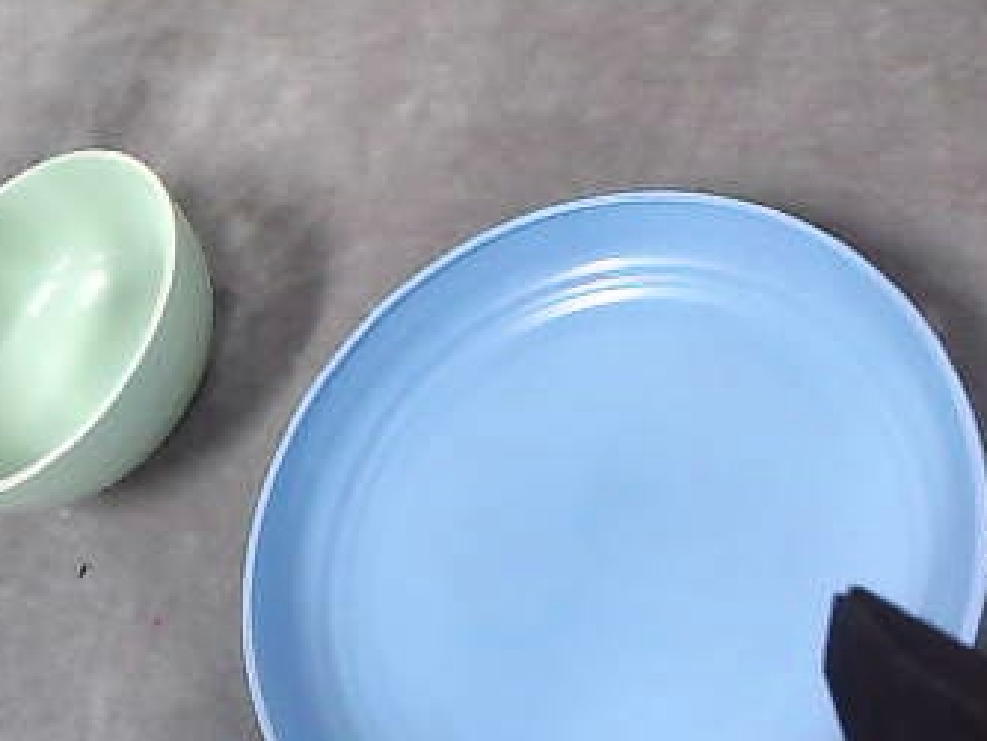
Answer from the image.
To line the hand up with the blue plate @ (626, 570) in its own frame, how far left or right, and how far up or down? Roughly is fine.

Right: 75 millimetres and down: 116 millimetres

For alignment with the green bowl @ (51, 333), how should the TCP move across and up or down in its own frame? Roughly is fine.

Left: 113 millimetres and down: 128 millimetres

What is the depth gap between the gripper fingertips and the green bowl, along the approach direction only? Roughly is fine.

389 millimetres

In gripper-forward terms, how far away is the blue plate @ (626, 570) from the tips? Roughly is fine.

196 millimetres

